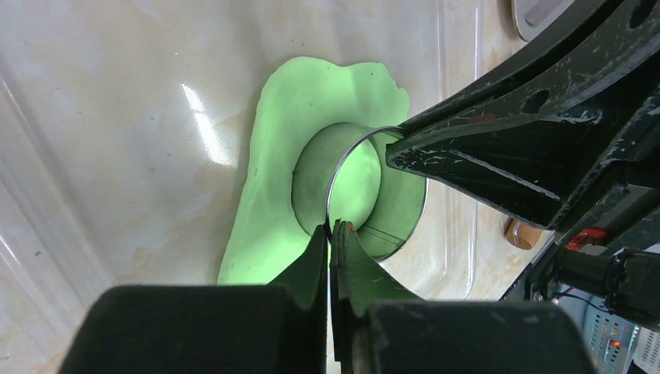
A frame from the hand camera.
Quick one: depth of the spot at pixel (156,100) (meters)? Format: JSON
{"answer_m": 0.121}
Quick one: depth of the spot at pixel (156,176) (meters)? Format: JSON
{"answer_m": 0.127}
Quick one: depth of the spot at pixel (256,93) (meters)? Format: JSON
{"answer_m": 0.145}
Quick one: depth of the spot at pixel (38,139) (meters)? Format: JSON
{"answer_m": 0.103}
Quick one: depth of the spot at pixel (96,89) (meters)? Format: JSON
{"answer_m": 0.109}
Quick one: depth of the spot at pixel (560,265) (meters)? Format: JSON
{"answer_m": 0.471}
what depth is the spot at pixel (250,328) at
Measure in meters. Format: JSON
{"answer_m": 0.031}
